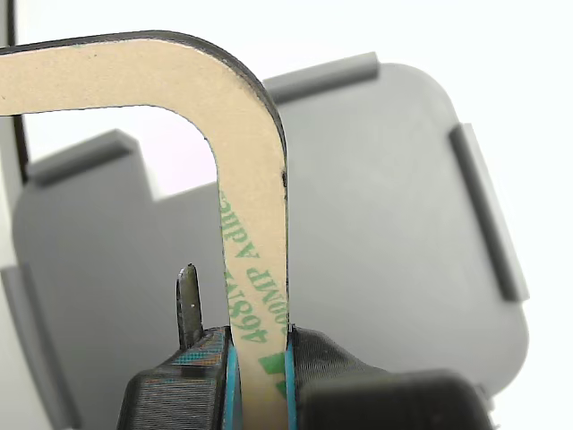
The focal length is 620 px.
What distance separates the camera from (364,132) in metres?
0.300

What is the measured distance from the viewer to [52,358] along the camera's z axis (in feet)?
0.996

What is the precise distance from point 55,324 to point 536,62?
1.041ft

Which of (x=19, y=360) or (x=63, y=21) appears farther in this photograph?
(x=63, y=21)

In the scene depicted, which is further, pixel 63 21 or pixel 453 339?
pixel 63 21

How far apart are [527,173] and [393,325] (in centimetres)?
12.3

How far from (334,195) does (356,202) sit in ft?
0.037

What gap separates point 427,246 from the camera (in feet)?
0.960

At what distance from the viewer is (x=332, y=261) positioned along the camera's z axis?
0.298 meters

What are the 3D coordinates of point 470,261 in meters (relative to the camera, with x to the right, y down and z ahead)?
(0.084, 0.015, 0.289)

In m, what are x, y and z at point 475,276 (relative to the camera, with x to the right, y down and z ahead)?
(0.087, 0.023, 0.288)

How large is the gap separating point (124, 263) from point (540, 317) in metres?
0.227

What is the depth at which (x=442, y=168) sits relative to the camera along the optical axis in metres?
0.292

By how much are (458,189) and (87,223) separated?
19.0cm

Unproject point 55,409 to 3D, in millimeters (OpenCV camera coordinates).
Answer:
(-128, 96, 290)

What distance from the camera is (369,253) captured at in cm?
29.6

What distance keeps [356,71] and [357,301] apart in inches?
4.44

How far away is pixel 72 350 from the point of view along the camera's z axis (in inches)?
12.03

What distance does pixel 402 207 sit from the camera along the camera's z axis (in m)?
0.295

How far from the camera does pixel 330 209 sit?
0.300 metres
